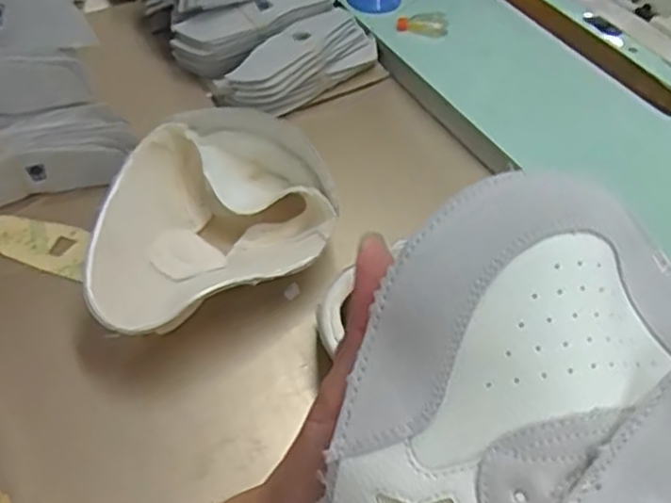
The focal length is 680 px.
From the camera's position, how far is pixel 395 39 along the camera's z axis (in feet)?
2.736

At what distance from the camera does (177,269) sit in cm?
57.2

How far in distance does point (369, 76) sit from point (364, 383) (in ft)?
2.145

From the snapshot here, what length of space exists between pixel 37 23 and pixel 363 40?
0.356 m

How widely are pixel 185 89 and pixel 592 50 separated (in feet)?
1.574

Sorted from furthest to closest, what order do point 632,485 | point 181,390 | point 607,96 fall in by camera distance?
point 607,96 > point 181,390 > point 632,485

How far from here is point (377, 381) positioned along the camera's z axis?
21.2cm

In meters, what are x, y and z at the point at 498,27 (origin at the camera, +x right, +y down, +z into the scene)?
(0.203, -0.279, 0.850)

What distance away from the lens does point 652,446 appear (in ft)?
0.628

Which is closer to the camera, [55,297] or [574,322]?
[574,322]

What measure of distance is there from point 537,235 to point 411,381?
2.28 inches

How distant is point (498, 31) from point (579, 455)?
2.443 feet

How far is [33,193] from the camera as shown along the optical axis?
0.670 metres

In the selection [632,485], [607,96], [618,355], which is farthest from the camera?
[607,96]

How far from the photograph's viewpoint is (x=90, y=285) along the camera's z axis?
1.782ft

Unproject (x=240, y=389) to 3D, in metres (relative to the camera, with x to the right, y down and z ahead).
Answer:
(-0.076, 0.111, 0.549)

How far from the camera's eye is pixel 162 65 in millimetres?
827

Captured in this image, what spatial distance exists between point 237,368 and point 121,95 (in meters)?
0.429

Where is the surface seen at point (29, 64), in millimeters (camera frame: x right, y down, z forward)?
(-296, -181, 660)

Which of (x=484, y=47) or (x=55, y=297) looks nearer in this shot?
(x=55, y=297)

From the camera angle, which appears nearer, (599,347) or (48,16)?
(599,347)

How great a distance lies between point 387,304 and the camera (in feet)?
0.692

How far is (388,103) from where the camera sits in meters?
0.814
